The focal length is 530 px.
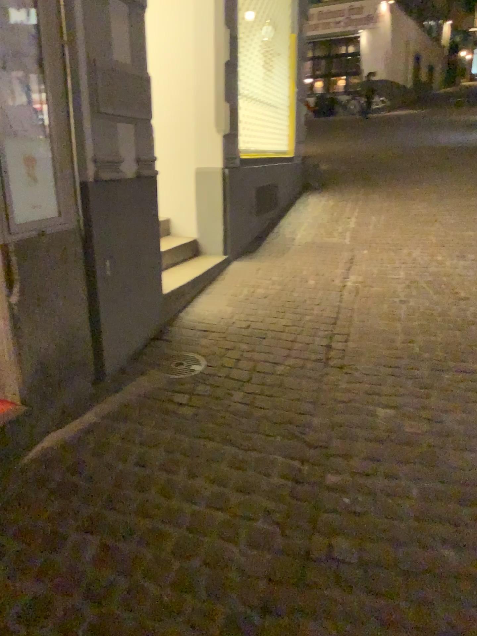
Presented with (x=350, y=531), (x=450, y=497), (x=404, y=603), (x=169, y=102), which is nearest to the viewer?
(x=404, y=603)

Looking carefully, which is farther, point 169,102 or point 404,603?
point 169,102

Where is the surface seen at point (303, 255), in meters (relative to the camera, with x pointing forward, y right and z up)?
(4.69, 0.58, 0.49)

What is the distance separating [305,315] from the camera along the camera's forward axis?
3502mm

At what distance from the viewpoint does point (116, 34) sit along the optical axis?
8.05ft

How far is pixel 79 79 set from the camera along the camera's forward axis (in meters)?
2.24

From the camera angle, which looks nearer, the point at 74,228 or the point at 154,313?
the point at 74,228

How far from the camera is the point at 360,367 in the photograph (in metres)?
2.85

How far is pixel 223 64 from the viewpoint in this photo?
164 inches

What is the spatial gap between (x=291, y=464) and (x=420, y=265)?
2769mm

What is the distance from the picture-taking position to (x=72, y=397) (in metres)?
2.39

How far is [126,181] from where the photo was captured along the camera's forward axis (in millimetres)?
2715

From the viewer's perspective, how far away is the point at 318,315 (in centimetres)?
350

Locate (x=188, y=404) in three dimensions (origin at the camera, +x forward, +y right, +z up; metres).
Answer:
(2.51, -0.23, -0.45)

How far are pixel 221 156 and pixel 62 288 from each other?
245 centimetres

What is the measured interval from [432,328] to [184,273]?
1.81 m

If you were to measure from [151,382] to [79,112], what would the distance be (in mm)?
1325

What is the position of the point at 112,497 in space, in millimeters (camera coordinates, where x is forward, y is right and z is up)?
(1930, -461, -682)

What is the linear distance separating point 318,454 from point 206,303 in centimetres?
174

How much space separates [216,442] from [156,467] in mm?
286

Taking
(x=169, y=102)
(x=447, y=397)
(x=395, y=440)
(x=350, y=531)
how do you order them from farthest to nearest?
1. (x=169, y=102)
2. (x=447, y=397)
3. (x=395, y=440)
4. (x=350, y=531)

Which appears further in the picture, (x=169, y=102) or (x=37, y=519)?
(x=169, y=102)

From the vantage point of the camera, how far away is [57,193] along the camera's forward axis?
2.24 metres
